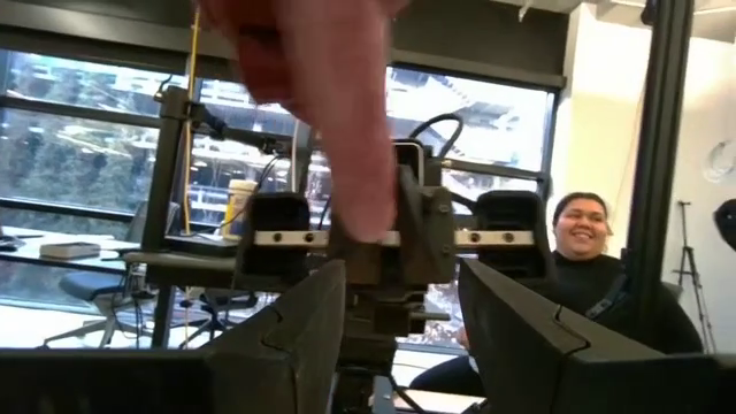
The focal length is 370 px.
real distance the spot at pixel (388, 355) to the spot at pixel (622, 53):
137.9 in
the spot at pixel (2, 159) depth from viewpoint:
115.5 in
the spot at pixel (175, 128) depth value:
35.3 in
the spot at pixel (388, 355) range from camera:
19.0 in
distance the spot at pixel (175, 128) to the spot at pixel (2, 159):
125.7 in
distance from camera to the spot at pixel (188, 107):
36.0 in
